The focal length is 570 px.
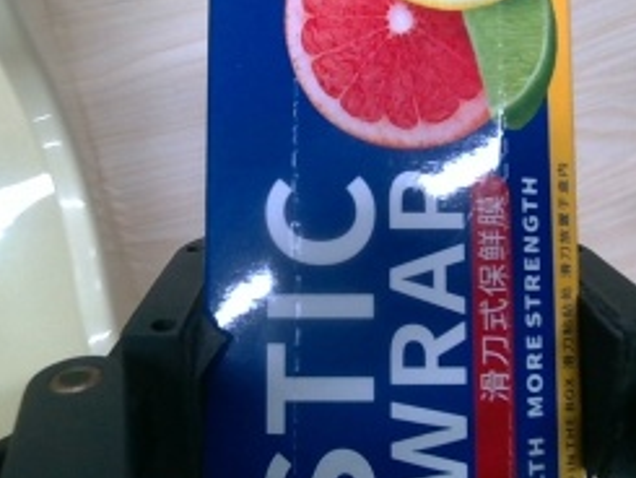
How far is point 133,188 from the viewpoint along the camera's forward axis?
0.33m

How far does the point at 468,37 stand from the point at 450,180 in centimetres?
2.1

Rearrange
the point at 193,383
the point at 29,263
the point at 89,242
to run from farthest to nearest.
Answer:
the point at 29,263, the point at 89,242, the point at 193,383

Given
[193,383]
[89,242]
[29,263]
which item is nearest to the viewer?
[193,383]

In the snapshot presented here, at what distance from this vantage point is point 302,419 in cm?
7.7

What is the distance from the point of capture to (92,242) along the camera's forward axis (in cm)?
18.8

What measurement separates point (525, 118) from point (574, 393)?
4.0 centimetres

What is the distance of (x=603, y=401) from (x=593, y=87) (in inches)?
14.43

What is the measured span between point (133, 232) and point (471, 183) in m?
0.28

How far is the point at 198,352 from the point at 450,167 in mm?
44

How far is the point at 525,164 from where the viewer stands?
0.08 metres

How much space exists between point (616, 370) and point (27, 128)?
0.32 meters

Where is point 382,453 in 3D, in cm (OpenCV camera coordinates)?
(0.9, 2.9, 7.6)

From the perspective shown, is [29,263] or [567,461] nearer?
[567,461]

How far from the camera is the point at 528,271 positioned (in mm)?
80

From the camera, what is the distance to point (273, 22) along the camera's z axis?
82mm

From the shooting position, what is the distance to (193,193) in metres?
0.33

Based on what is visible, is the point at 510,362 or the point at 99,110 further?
the point at 99,110

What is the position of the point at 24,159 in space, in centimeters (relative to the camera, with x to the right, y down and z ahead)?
(-16.3, -4.4, 31.3)

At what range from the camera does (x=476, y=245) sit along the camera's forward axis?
0.08 metres

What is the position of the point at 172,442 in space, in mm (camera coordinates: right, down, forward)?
(-19, 27, 74)

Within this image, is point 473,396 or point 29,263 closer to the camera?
point 473,396

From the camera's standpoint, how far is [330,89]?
82 millimetres
